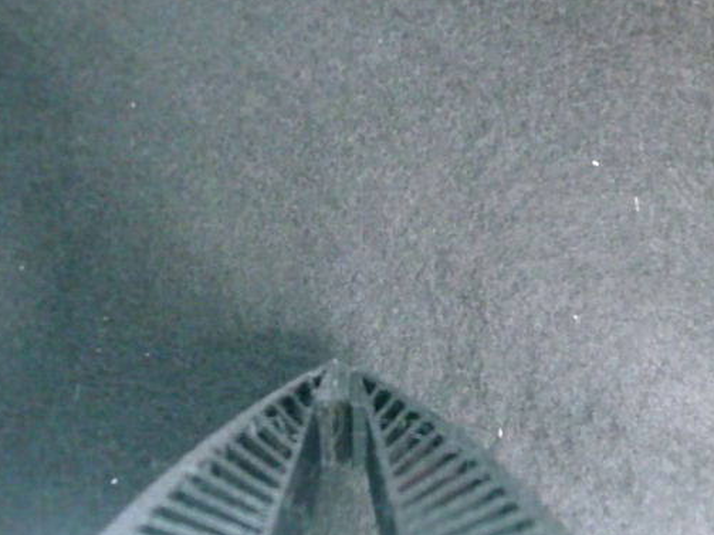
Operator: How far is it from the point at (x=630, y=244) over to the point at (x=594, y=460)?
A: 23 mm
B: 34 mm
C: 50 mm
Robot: C
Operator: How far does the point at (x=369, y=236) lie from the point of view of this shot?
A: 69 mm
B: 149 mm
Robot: B
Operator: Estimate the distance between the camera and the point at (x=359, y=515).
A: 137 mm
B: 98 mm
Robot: A
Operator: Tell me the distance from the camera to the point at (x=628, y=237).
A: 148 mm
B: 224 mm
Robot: A
